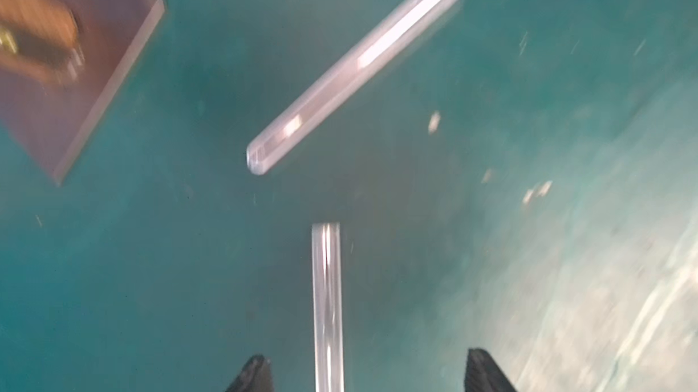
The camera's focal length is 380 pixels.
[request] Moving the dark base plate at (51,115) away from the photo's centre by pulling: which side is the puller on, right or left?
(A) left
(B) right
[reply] A
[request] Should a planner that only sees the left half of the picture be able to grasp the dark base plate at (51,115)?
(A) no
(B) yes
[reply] B
